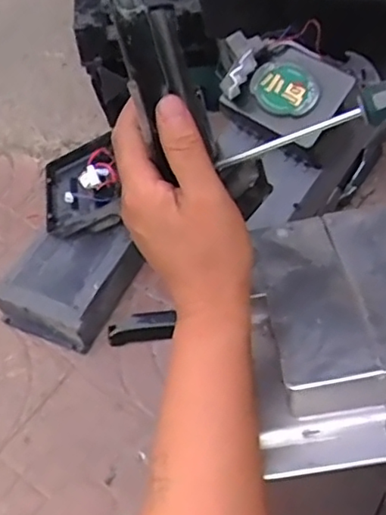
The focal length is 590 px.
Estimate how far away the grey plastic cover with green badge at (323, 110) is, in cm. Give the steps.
Endpoints: (220, 96), (311, 146)
Physical size ≈ 13.4 cm
Apparent size = √((311 - 220)² + (146 - 96)²) = 104 px
Depth = focal length × physical size / apparent size = 590 × 13.4 / 104 = 76.0 cm
